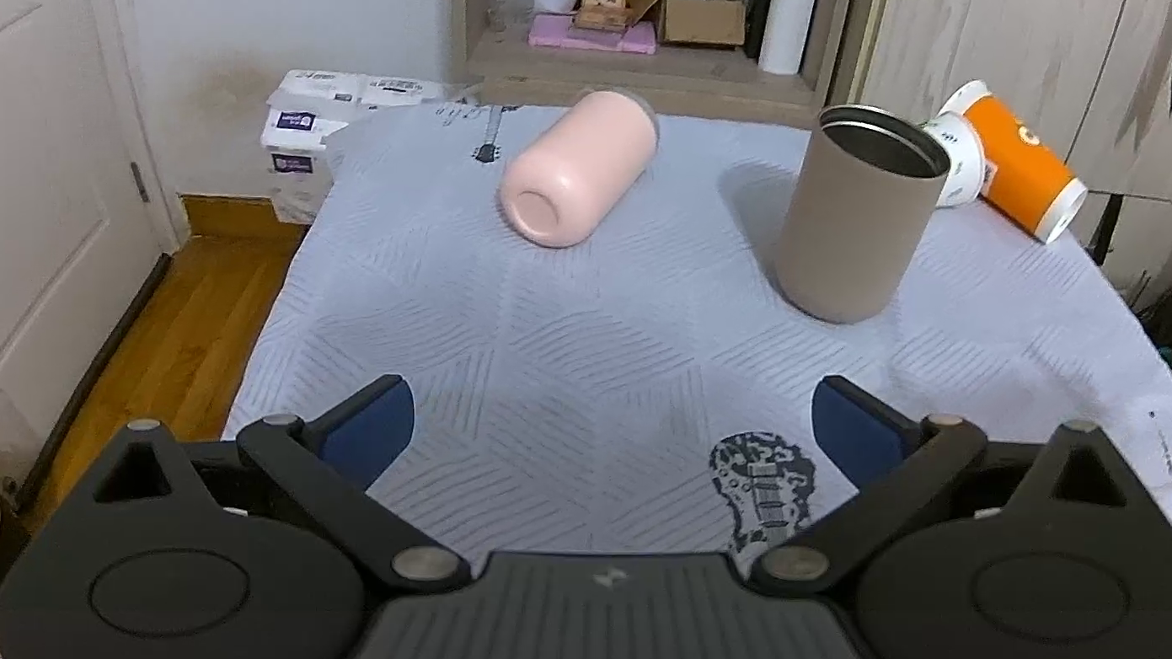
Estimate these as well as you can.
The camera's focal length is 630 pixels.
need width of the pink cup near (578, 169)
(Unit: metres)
I'd put it at 0.060m.

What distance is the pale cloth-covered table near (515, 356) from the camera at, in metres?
That's 0.298m.

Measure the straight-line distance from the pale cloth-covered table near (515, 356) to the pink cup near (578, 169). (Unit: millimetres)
Best guess: 109mm.

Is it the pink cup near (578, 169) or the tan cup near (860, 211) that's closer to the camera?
Looks like the tan cup.

